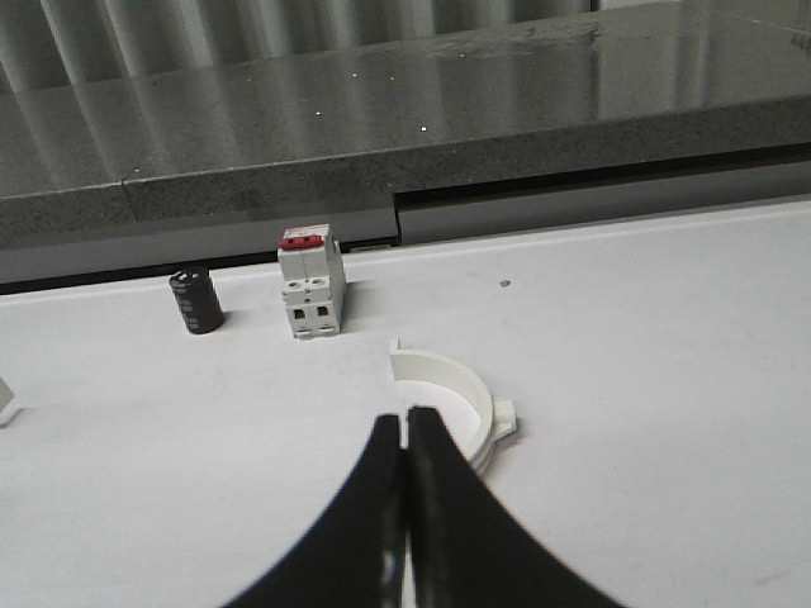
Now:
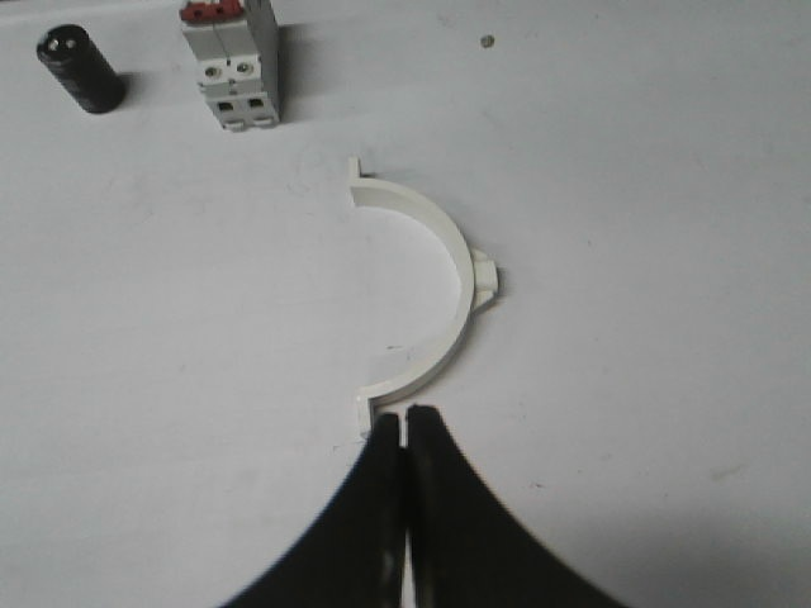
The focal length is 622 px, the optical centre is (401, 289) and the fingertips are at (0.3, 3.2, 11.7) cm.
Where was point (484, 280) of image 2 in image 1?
[503, 413]
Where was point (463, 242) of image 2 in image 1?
[485, 391]
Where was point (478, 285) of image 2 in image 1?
[497, 417]
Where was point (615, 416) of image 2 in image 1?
[637, 528]
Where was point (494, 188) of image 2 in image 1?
[513, 365]
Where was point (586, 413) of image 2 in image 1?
[608, 526]
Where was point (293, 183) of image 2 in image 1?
[344, 368]
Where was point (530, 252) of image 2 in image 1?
[546, 406]
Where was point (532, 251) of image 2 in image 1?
[549, 405]
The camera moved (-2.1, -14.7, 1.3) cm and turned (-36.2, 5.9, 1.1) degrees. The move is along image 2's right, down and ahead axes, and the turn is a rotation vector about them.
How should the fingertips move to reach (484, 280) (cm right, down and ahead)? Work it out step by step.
Same point in image 1: (503, 413)
Lens distortion: small
With the camera's turn undone = (503, 413) rotated by (36.2, -5.9, -1.1) degrees = (440, -1)
Parallax in y = -1 - 280 = -281 px
Pixels from centre = -1 - 289 = -290 px
Depth = (focal length * move down - pixels from centre * move ahead) / parallax = (622 * (-14.7) - (-290) * 1.3) / (-281) = (-9143.4 - (-377)) / (-281) = -8766.4 / (-281) = 31.2 cm
Right of the camera = (x - centre x) * depth / focal length = (484 - 401) * 31.2 / 622 = 4.2 cm
Down from the camera = (y - centre y) * depth / focal length = (280 - 289) * 31.2 / 622 = -0.5 cm
From the fingertips = (right, down, depth) - fingertips = (4.2, -0.5, 31.2) - (0.3, 3.2, 11.7) = (3.9, -3.7, 19.5) cm
Between the fingers? no
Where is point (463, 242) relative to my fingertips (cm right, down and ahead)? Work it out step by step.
Same point in image 1: (485, 391)
Lens distortion: small
With the camera's turn undone = (485, 391) rotated by (36.2, -5.9, -1.1) degrees = (422, -27)
Parallax in y = -27 - 242 = -269 px
Pixels from centre = -27 - 289 = -316 px
Depth = (focal length * move down - pixels from centre * move ahead) / parallax = (622 * (-14.7) - (-316) * 1.3) / (-269) = (-9143.4 - (-410.8)) / (-269) = -8732.6 / (-269) = 32.5 cm
Right of the camera = (x - centre x) * depth / focal length = (463 - 401) * 32.5 / 622 = 3.2 cm
Down from the camera = (y - centre y) * depth / focal length = (242 - 289) * 32.5 / 622 = -2.5 cm
From the fingertips = (right, down, depth) - fingertips = (3.2, -2.5, 32.5) - (0.3, 3.2, 11.7) = (2.9, -5.7, 20.8) cm
Between the fingers? no
